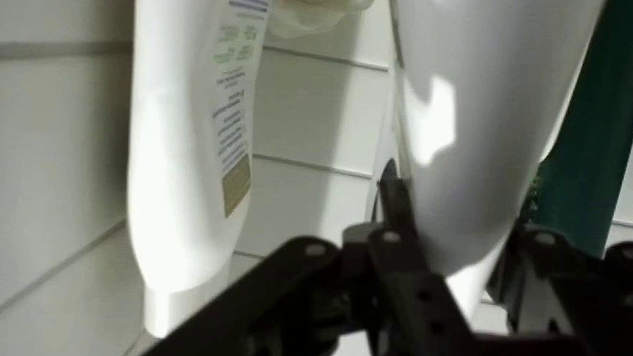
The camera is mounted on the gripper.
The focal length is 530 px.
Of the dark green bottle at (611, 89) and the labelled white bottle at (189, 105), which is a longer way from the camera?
the dark green bottle

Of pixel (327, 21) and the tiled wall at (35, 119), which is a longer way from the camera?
pixel (327, 21)

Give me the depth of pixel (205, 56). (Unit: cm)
17 cm

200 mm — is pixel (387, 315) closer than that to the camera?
yes

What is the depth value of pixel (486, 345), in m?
0.09 m

